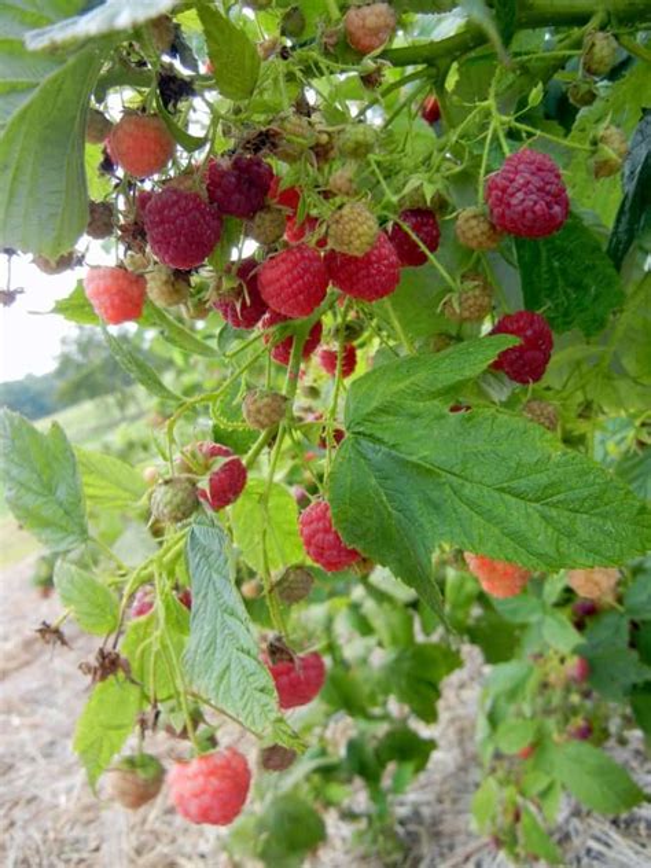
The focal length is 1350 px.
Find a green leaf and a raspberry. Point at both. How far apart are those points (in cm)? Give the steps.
Green leaf: at (224, 637), depth ≈ 34.2 cm
Raspberry: at (528, 195), depth ≈ 34.9 cm
Offset in the image plane ≈ 13.7 cm
Depth offset = 34.9 − 34.2 = 0.7 cm
Straight-line distance = √(offset in the image plane² + depth offset²) = √(13.7² + 0.7²) = 13.7 cm
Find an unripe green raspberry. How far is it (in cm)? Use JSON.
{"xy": [353, 230], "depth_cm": 34.2}
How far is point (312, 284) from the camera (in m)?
0.349
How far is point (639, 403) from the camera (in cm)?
45.9
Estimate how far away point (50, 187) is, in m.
0.326
